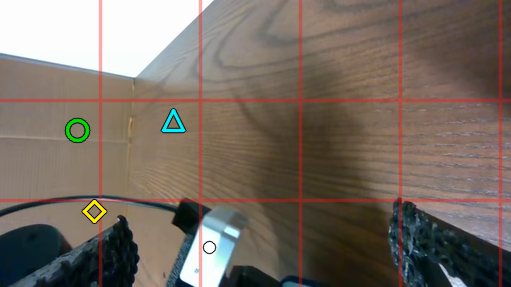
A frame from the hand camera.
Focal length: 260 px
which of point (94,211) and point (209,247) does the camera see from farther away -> Point (94,211)
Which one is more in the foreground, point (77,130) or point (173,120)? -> Point (173,120)
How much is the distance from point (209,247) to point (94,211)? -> About 83.7 centimeters
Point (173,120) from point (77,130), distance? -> About 46.2 centimeters
